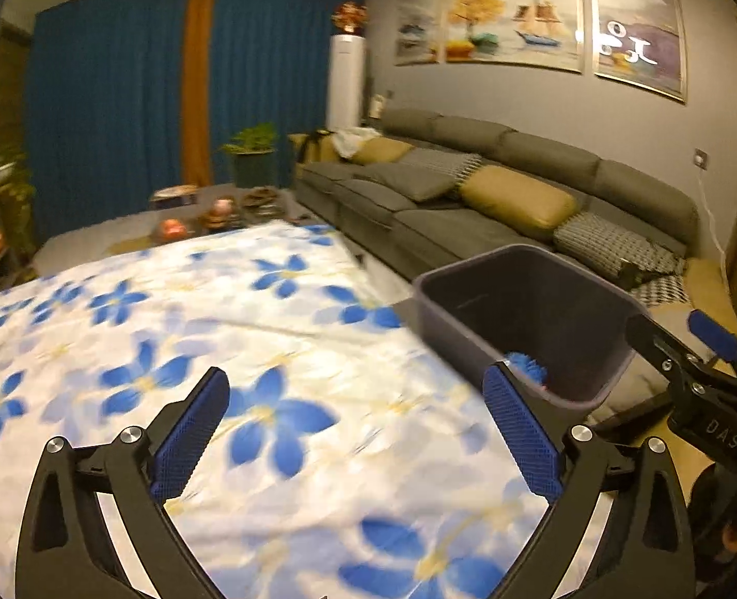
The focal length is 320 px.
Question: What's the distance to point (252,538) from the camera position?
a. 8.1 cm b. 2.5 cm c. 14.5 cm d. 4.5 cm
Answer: c. 14.5 cm

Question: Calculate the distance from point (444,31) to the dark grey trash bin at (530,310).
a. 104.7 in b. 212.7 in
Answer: a. 104.7 in

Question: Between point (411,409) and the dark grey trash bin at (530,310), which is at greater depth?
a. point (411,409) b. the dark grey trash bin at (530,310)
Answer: b. the dark grey trash bin at (530,310)

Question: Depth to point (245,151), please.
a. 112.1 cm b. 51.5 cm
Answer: a. 112.1 cm

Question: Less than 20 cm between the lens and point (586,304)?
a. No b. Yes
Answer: a. No

